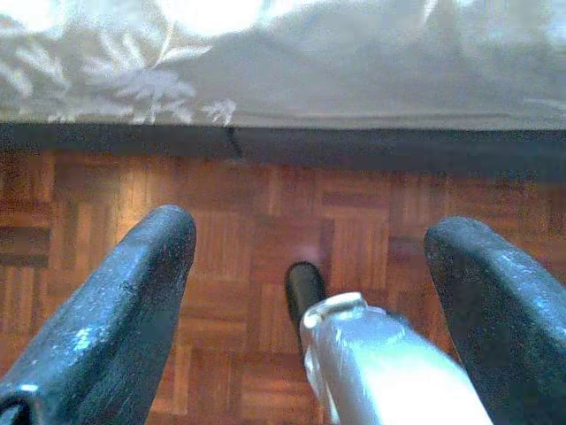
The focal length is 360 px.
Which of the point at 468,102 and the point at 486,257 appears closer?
the point at 486,257

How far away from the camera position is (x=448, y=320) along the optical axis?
0.093 meters

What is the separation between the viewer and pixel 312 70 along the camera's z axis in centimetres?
30.9

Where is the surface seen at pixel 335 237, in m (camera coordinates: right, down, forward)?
(0.097, 0.048, 0.678)

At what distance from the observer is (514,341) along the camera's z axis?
2.59 inches

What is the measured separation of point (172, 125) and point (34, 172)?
428mm

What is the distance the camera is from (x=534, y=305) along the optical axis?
6.2 cm

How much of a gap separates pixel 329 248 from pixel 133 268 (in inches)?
24.53

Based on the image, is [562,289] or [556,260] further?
[556,260]

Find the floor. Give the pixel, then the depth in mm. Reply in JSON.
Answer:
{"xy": [264, 213], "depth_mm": 682}

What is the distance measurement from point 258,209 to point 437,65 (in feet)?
1.443

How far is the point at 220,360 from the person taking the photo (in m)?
0.678

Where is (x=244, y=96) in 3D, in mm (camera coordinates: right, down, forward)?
(-40, -114, 350)

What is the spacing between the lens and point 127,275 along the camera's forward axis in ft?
0.216

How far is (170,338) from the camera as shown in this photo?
0.084m

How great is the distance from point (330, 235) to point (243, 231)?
16.6 cm

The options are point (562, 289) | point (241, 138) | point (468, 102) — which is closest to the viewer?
point (562, 289)

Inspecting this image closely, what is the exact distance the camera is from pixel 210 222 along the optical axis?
68.3 cm
